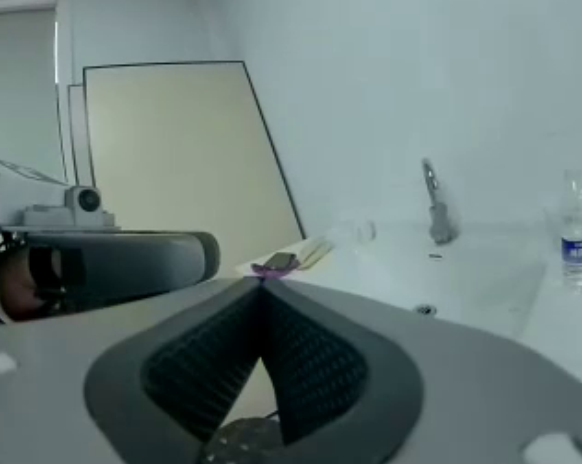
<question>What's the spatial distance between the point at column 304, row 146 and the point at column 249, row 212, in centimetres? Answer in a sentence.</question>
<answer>The distance from the point at column 304, row 146 to the point at column 249, row 212 is 42.1 cm.</answer>
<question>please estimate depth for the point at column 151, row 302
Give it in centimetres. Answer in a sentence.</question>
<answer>The range from the camera to the point at column 151, row 302 is 8.8 cm.</answer>
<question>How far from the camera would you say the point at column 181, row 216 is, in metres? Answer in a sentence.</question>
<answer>The camera sees the point at column 181, row 216 at a depth of 1.208 m.</answer>
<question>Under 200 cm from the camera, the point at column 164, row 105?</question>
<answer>Yes</answer>
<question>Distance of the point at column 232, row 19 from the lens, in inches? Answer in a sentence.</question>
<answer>The estimated depth of the point at column 232, row 19 from the camera is 53.4 in.</answer>
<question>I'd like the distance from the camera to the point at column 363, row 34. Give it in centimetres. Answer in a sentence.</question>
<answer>Along the camera's viewing axis, the point at column 363, row 34 is 81.4 cm out.</answer>
